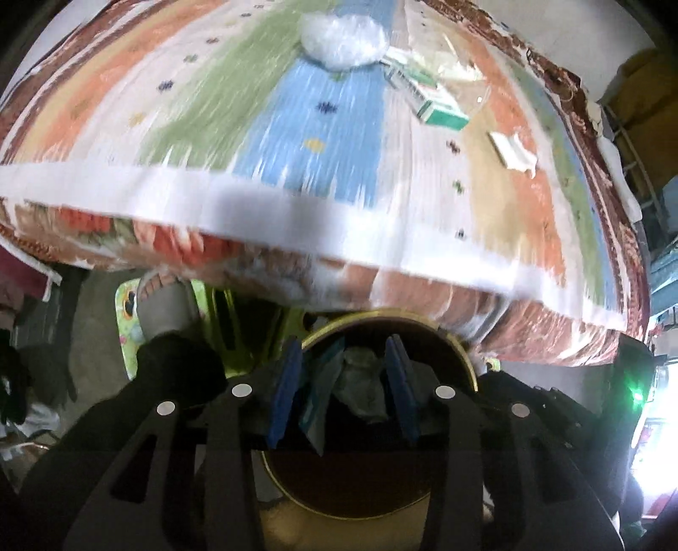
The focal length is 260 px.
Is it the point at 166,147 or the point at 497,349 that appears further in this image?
the point at 497,349

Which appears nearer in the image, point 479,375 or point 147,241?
point 147,241

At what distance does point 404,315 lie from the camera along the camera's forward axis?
0.823 feet

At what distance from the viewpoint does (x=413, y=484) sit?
0.779ft

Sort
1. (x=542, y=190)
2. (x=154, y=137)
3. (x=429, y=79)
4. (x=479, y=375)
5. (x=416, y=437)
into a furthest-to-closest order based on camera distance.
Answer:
(x=479, y=375)
(x=542, y=190)
(x=429, y=79)
(x=154, y=137)
(x=416, y=437)

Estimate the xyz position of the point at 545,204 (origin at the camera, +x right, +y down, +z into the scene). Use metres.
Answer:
(0.317, -0.120, 0.305)

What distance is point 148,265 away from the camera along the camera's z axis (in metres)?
0.227

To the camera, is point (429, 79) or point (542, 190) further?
point (542, 190)

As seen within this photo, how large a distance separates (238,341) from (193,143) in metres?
0.498

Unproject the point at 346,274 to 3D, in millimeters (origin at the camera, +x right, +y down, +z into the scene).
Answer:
(3, -5, 209)

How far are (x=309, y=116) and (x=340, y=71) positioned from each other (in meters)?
0.101

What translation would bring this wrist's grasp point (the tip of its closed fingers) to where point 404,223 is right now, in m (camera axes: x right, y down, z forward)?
(0.052, -0.082, 0.079)

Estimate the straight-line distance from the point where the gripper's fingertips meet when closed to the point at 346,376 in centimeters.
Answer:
27.7

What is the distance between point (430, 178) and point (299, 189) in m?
0.125

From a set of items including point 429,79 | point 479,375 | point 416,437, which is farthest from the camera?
point 479,375

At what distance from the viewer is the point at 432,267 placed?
214 mm

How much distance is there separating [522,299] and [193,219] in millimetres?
333

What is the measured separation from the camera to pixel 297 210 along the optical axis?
19.2 centimetres

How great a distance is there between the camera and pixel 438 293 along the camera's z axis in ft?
0.740

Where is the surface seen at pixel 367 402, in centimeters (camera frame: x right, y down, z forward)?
(4.0, 19.8, 38.8)

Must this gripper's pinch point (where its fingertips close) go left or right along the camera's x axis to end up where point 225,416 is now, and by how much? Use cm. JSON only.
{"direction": "left", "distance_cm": 3.4}

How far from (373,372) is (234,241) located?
1.005 feet

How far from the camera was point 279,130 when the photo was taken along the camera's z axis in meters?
0.199

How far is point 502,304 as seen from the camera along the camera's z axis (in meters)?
0.245

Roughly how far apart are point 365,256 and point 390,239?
0.026m

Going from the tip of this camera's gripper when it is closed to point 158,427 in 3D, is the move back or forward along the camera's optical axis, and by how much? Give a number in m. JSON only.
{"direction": "back", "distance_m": 0.078}

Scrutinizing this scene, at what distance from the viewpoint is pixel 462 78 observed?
216mm
